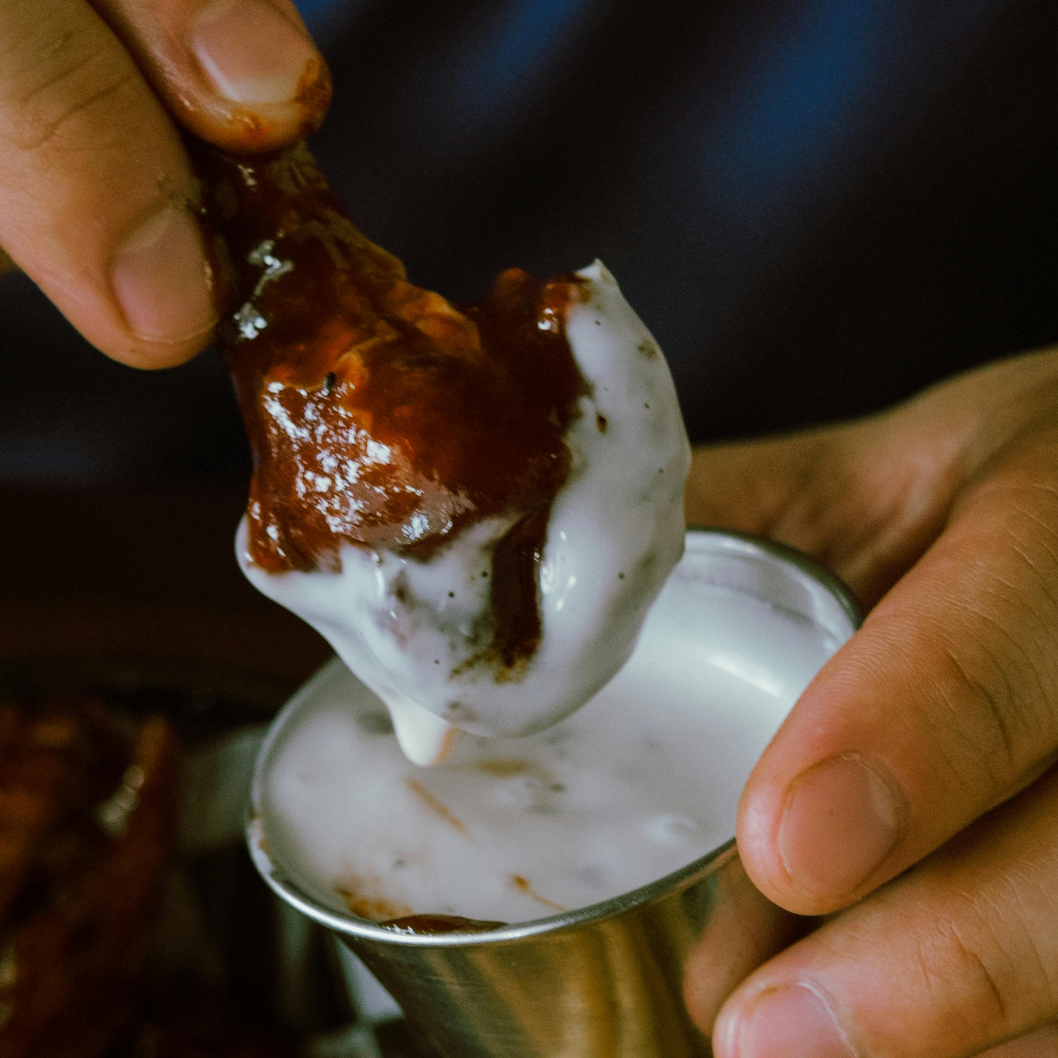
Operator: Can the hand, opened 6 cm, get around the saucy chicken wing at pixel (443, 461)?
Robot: Yes.
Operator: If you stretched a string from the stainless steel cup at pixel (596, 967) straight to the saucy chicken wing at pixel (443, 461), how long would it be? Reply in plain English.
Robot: The saucy chicken wing at pixel (443, 461) lies at a distance from the stainless steel cup at pixel (596, 967) of about 5.0 cm.
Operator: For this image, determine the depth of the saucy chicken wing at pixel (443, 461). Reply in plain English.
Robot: From the lens, the saucy chicken wing at pixel (443, 461) is about 21.3 cm away.
